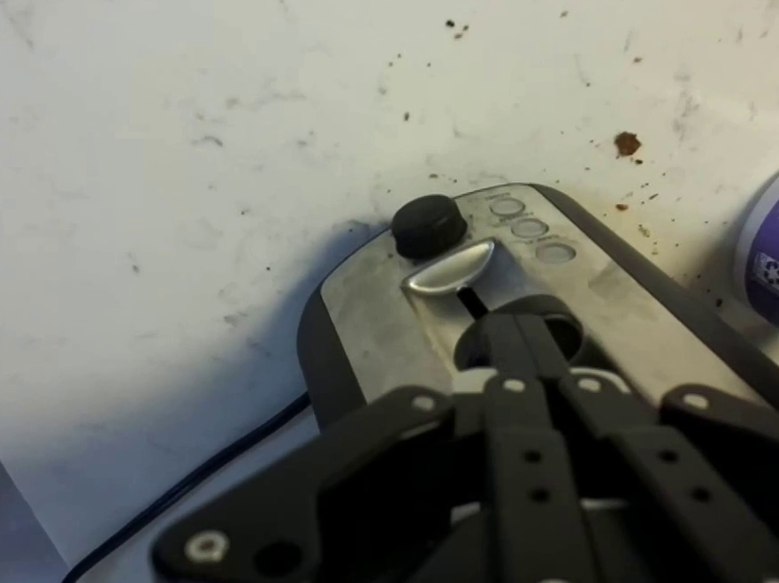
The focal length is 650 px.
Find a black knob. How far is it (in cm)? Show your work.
Position in the image: (427, 224)
Edge pixels: (396, 242), (459, 210)
Apparent size = √((459 - 396)² + (242 - 210)²) = 71 px
True size ≈ 2.7 cm
Distance from the camera = focal length × true size / apparent size = 650 × 2.7 / 71 = 24.7 cm
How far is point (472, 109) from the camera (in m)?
0.276
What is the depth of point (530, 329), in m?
0.165
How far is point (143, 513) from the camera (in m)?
0.333
